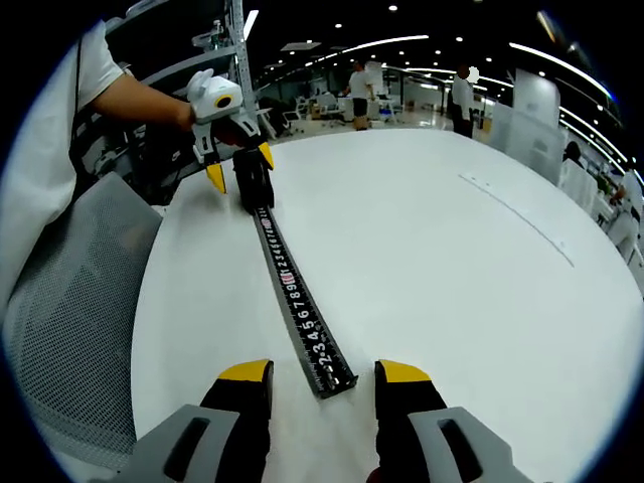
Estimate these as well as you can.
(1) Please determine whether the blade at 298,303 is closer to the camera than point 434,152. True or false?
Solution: True
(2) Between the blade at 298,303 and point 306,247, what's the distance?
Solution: 6.9 cm
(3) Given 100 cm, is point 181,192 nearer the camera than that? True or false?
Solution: True
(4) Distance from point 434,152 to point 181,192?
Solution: 62.3 cm
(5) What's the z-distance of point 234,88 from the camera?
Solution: 22.4 cm
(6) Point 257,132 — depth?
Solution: 29.7 cm
